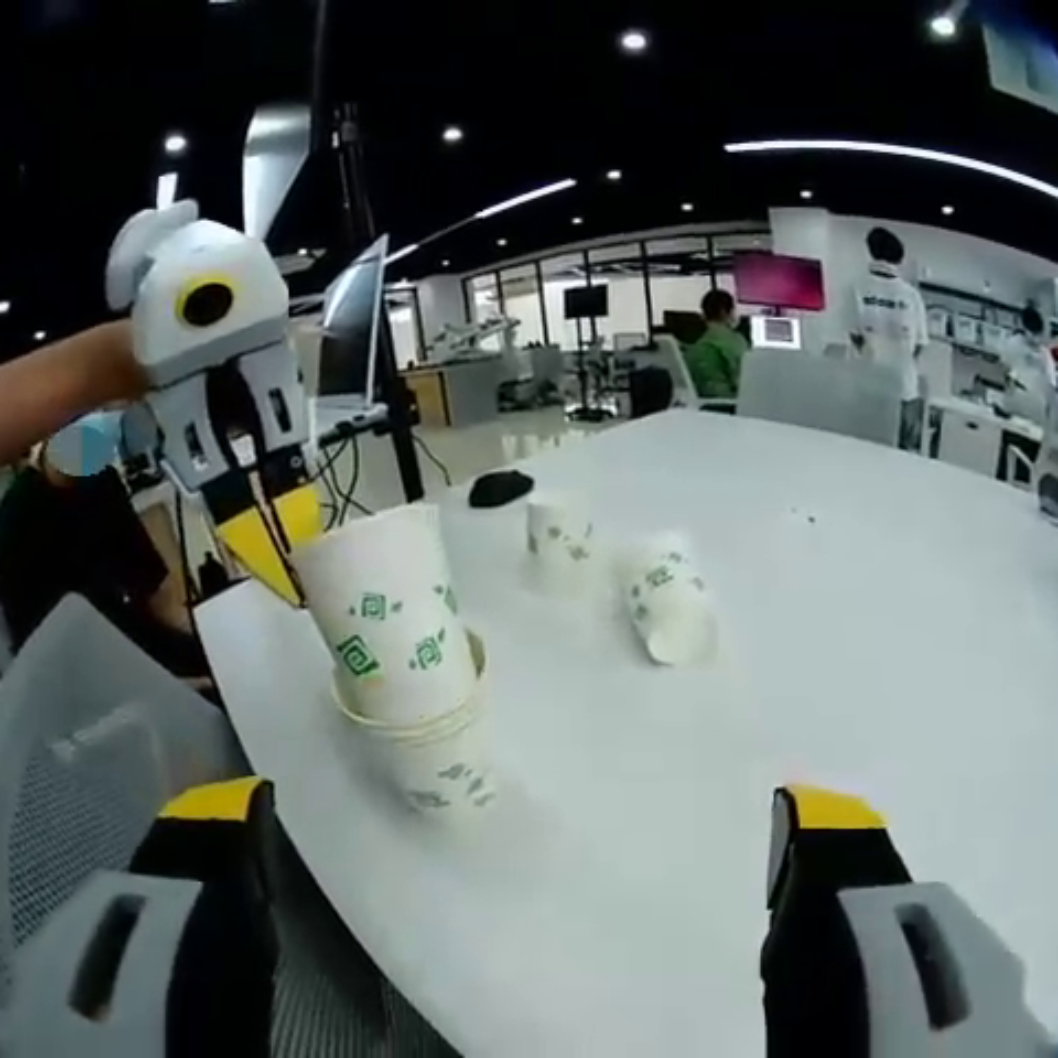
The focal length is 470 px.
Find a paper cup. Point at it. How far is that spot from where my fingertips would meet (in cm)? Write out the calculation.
Where the fingertips would meet: at (559, 756), depth: about 12.8 cm
Paper cup: at (382, 607), depth: about 16.9 cm
Forward = object depth - fingertip depth = 16.9 - 12.8 = 4.1 cm
Right of the fingertips: about -6.3 cm
Down from the fingertips: about -4.0 cm
Distance = sqrt(forward^2 + right^2 + down^2) = sqrt(4.1^2 + (-6.3)^2 + (-4.0)^2) = 8.5 cm
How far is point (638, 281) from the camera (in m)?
4.797
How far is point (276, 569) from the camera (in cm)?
17.5
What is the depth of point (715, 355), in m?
2.018
